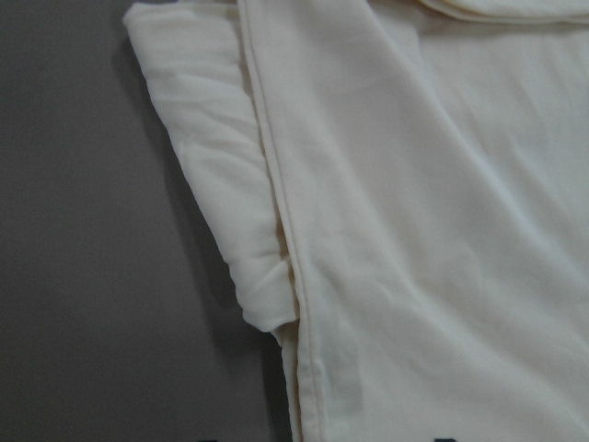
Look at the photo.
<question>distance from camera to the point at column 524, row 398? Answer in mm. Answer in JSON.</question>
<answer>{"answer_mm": 193}</answer>
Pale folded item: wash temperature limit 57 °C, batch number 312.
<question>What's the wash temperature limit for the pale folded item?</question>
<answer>57 °C</answer>
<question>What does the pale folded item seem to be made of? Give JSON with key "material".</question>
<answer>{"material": "fabric"}</answer>
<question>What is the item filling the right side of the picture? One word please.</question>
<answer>Cloth</answer>
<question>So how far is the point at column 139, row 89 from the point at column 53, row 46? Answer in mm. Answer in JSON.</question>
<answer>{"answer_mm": 37}</answer>
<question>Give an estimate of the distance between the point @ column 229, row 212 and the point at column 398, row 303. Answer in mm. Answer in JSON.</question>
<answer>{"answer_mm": 80}</answer>
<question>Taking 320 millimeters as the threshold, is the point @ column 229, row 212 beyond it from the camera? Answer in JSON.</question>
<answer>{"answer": false}</answer>
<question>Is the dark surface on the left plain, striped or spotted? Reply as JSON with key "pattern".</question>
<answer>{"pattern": "plain"}</answer>
